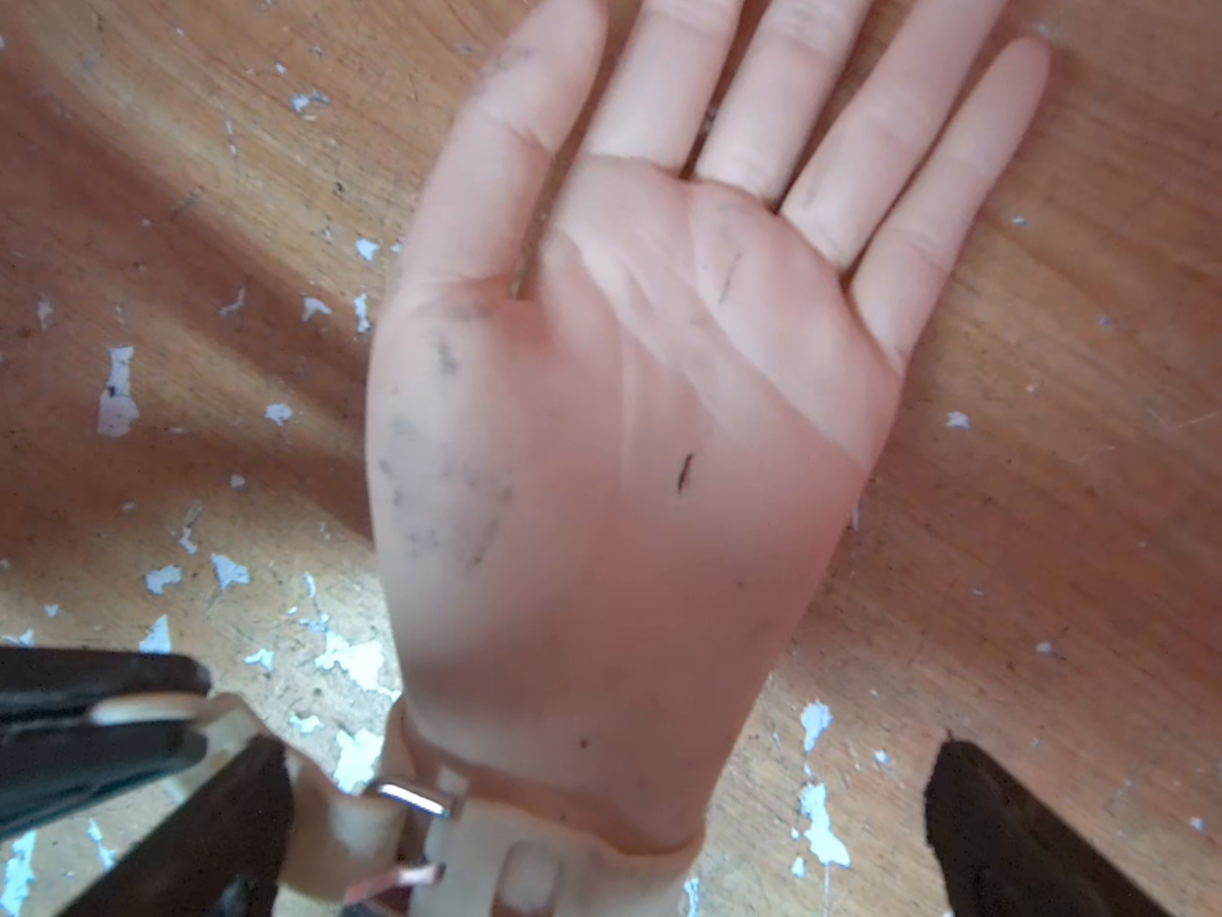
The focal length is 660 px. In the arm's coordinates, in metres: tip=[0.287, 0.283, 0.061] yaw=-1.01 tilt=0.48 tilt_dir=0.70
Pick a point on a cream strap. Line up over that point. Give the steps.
Cream strap: pixel (528, 898)
Spot straight below the gripper: (626, 741)
Gap right in the picture ≈ -0.014 m
Gap up in the picture ≈ -0.019 m
Picture right, in the arm's axes = (cos(yaw), sin(yaw)) = (cos(-1.01), sin(-1.01)) = (0.532, -0.847)
Picture up, in the arm's axes = (-sin(yaw), cos(yaw)) = (0.847, 0.532)
Move = gap right * picture right + gap up * picture up = -0.014 * (0.532, -0.847) + (-0.019) * (0.847, 0.532) = (-0.024, 0.002) m
Target = tip + move = (0.287, 0.283) + (-0.024, 0.002) = (0.263, 0.285) m
Distance to move = sqrt((-0.024)^2 + 0.002^2) = 0.024 m
Already lined up (within 0.02 m)? 0.024 >= 0.02, so no
